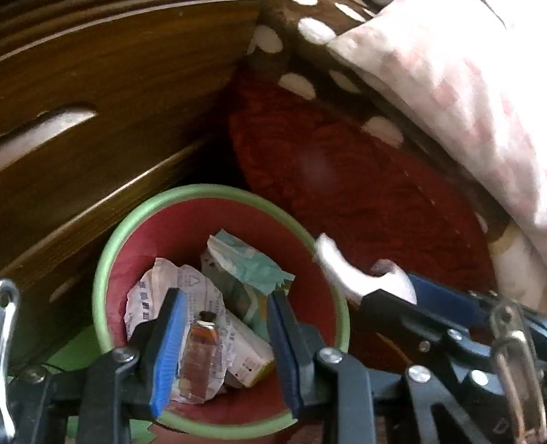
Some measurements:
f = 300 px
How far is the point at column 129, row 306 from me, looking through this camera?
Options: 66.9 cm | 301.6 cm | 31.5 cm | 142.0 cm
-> 31.5 cm
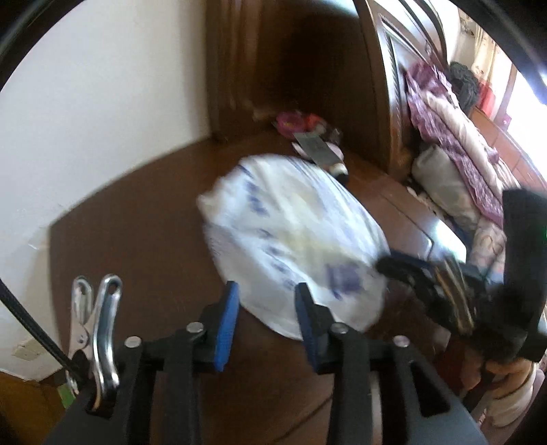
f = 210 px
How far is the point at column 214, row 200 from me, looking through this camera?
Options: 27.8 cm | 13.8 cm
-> 13.8 cm
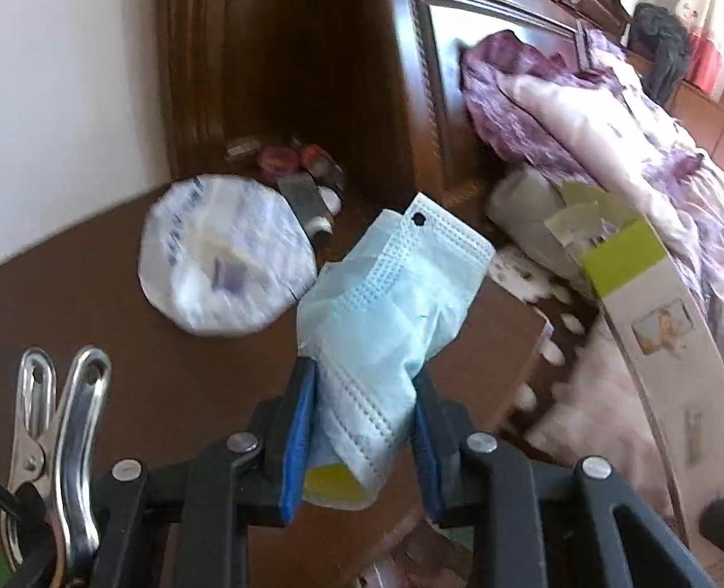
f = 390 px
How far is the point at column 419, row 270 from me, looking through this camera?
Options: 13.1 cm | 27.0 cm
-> 13.1 cm
